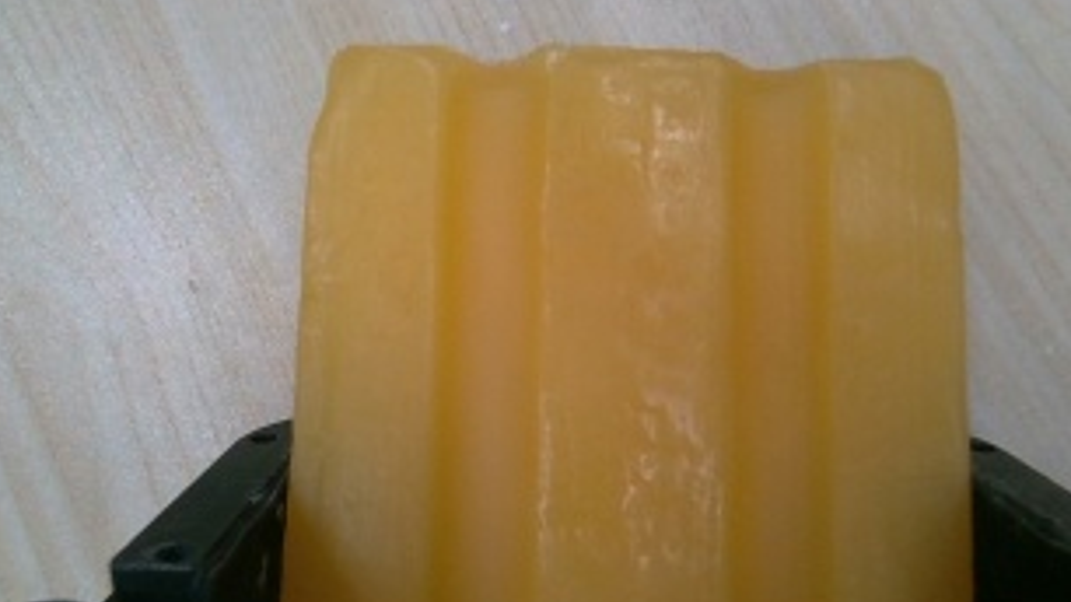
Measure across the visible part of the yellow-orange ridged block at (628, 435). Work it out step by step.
True span: about 6.0 cm
Edge pixels: (299, 435), (964, 435)
Span in pixels = 964 - 299 = 665 px
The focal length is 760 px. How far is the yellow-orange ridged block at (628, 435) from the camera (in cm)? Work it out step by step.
Distance from the camera = focal length * true span / span in pixels = 760 * 6.0 / 665 = 6.9 cm
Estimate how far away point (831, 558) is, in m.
0.066
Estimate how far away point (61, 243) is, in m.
0.113
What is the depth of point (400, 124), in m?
0.070
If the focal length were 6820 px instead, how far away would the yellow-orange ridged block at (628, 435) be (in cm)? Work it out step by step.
Distance from the camera = focal length * true span / span in pixels = 6820 * 6.0 / 665 = 61.5 cm
